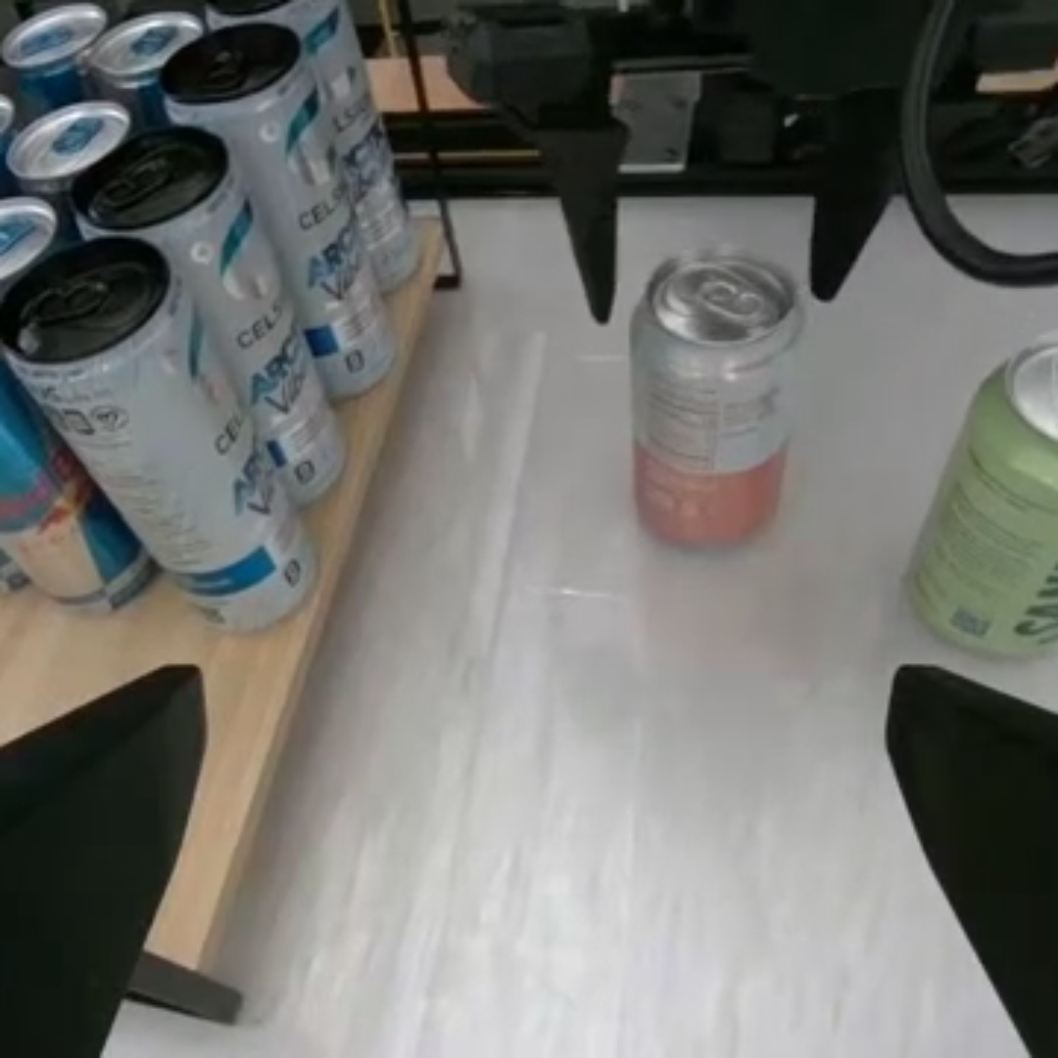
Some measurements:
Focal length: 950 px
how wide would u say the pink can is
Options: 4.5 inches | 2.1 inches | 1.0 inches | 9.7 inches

2.1 inches

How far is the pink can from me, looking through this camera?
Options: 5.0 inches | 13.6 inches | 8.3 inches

13.6 inches

